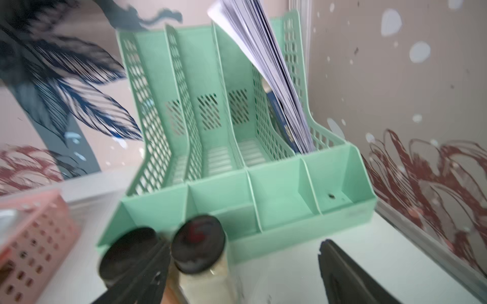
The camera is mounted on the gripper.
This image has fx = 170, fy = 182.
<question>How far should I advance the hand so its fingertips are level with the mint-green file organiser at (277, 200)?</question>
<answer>Estimated 15.3 centimetres.</answer>
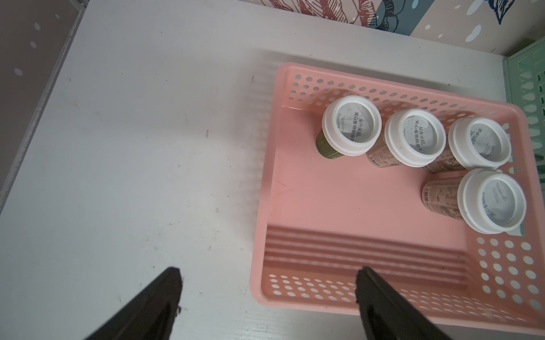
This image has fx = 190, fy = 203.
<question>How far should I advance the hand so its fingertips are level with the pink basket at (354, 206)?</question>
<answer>Estimated 17.2 centimetres.</answer>
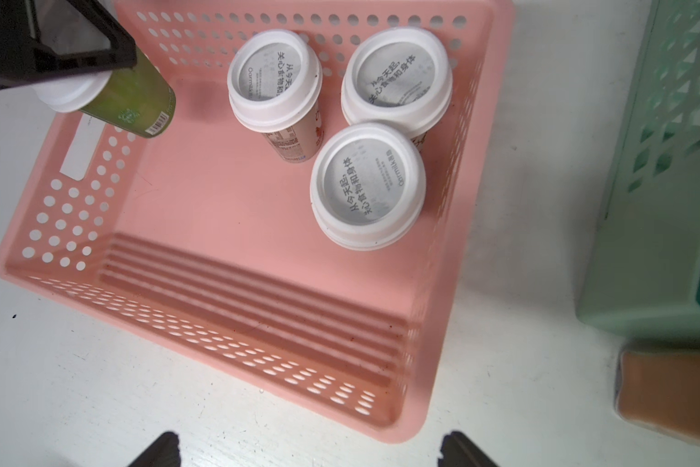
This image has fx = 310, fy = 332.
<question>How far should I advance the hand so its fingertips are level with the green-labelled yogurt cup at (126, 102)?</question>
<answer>Estimated 17.7 centimetres.</answer>
